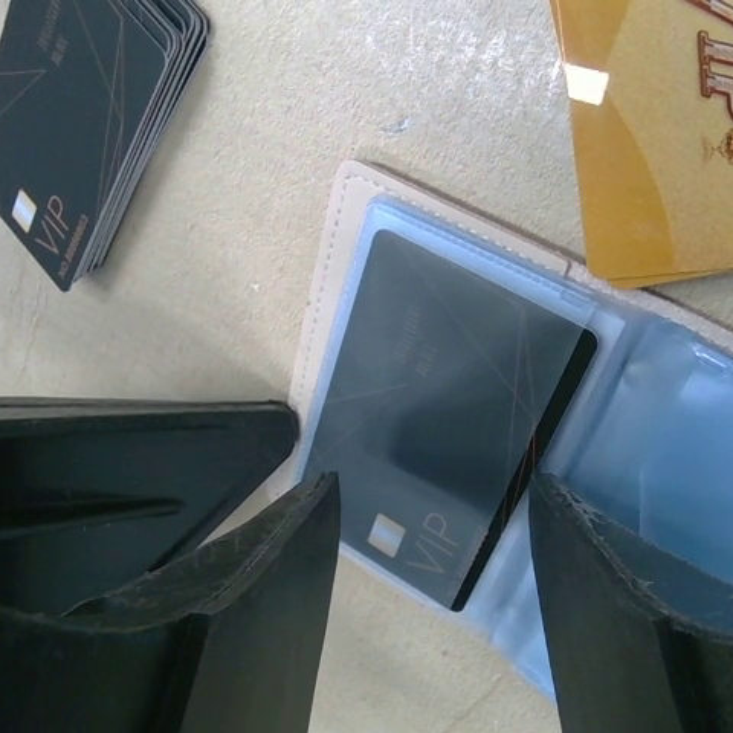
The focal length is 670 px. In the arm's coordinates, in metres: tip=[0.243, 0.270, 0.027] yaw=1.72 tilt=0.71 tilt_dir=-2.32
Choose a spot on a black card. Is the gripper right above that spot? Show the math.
Black card: pixel (461, 365)
Spot straight below the gripper: (456, 472)
Offset right in the picture ≈ 0.002 m
Offset up in the picture ≈ 0.027 m
Picture right, in the arm's axes = (cos(yaw), sin(yaw)) = (cos(1.72), sin(1.72)) = (-0.149, 0.989)
Picture up, in the arm's axes = (-sin(yaw), cos(yaw)) = (-0.989, -0.149)
Move = offset right · picture right + offset up · picture up = 0.002 · (-0.149, 0.989) + 0.027 · (-0.989, -0.149) = (-0.027, -0.002) m
Target = tip + move = (0.243, 0.270) + (-0.027, -0.002) = (0.216, 0.268) m
Length of the move = √((-0.027)² + (-0.002)²) = 0.027 m
Lined up (within 0.02 m)? 0.027 ≥ 0.02, so no
